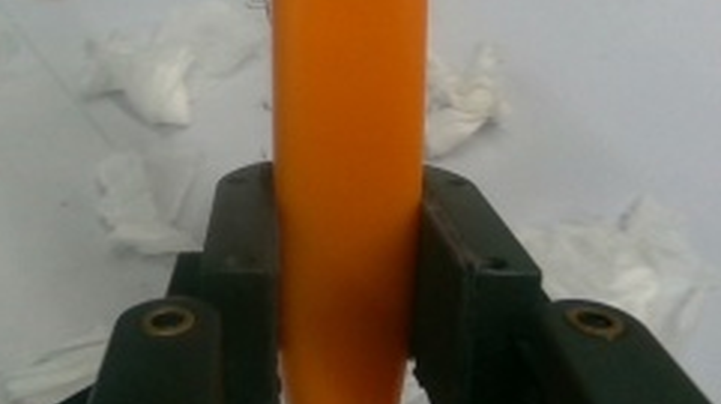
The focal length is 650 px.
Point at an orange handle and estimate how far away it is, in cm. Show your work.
Pixel: (348, 49)
Edges: (276, 182), (420, 182)
Size in pixels = 420 − 276 = 144 px
Physical size ≈ 2.0 cm
Distance = focal length × physical size / size in pixels = 650 × 2.0 / 144 = 9.0 cm
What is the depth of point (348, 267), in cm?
9.3
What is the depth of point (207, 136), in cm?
25.7
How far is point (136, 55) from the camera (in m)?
0.27
